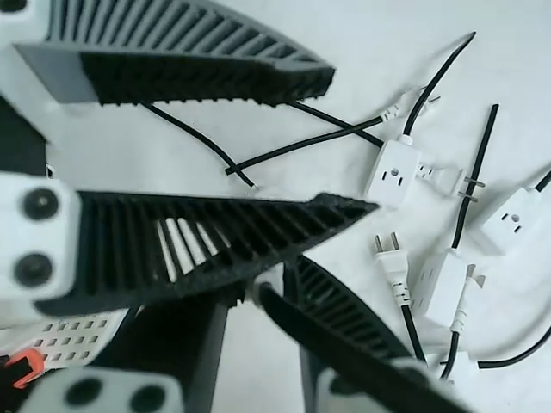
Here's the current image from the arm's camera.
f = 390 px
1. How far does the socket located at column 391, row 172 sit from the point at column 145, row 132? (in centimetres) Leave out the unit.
19
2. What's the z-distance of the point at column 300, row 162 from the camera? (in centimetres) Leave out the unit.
31
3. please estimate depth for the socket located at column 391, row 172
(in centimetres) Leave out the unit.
28
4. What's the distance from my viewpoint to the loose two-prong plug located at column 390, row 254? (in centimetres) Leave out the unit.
28
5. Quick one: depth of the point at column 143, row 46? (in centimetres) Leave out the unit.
8
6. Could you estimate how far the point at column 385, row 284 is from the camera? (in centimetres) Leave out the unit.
28
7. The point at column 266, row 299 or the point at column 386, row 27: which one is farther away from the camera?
point at column 386, row 27
